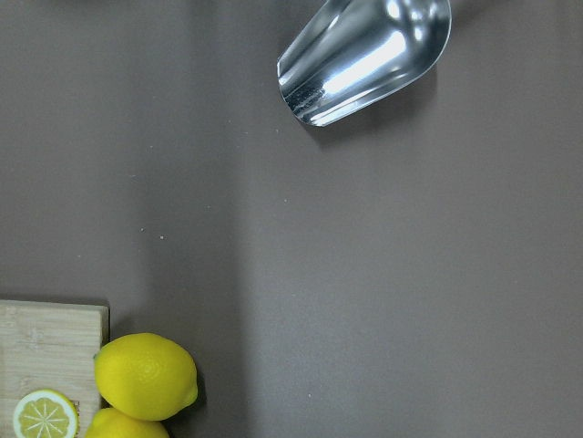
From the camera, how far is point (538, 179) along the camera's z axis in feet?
1.23

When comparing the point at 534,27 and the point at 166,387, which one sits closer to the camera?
the point at 166,387

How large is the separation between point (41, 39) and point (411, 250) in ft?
1.28

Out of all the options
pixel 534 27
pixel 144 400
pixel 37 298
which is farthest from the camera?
pixel 37 298

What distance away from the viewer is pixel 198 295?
1.289ft

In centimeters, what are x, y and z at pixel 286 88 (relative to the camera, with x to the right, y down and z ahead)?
(-0.5, -11.2, 36.7)

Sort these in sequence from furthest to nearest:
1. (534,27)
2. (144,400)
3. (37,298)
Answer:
(37,298) > (534,27) > (144,400)

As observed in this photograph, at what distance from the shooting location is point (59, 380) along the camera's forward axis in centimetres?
38.4

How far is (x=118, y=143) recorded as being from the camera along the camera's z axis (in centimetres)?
38.8

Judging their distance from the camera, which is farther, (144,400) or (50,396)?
(50,396)

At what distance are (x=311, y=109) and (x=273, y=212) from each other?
3.84 inches

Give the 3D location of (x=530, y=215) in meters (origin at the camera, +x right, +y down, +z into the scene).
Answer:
(0.213, -0.002, 0.377)

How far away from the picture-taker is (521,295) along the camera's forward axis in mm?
382

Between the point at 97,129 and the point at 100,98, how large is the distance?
0.03 metres

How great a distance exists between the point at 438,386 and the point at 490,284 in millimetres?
106

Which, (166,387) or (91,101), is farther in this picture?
(91,101)

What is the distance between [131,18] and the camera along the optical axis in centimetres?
38.1

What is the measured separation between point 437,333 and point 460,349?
2.5 centimetres

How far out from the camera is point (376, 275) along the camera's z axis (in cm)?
38.6

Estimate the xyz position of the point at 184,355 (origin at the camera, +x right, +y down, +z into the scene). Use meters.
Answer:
(-0.094, 0.119, 0.365)

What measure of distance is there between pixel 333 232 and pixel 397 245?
5.9 cm

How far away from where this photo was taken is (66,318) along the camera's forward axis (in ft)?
1.25

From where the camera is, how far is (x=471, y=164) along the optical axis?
37.7 cm
